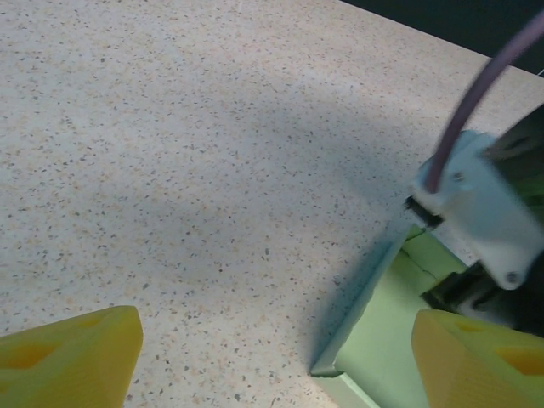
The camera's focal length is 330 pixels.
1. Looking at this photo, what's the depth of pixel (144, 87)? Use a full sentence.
The camera is separated from pixel (144, 87) by 306 millimeters.
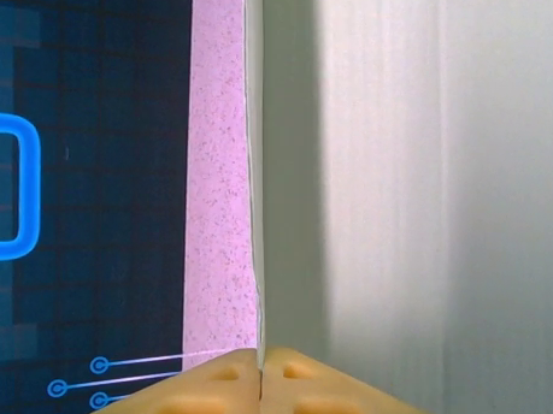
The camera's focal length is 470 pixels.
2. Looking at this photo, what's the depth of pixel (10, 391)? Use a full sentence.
The camera is separated from pixel (10, 391) by 428 millimeters.
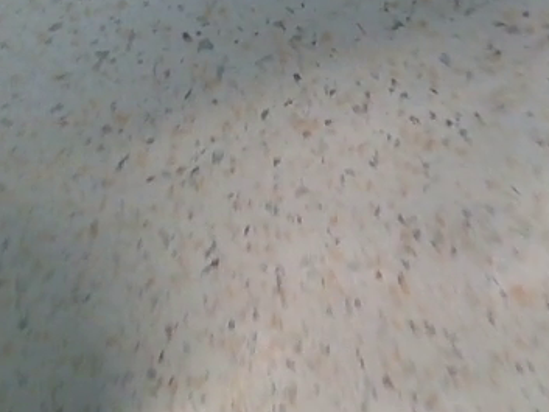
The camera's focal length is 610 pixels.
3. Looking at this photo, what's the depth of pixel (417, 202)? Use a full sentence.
The camera is separated from pixel (417, 202) by 179 millimeters.
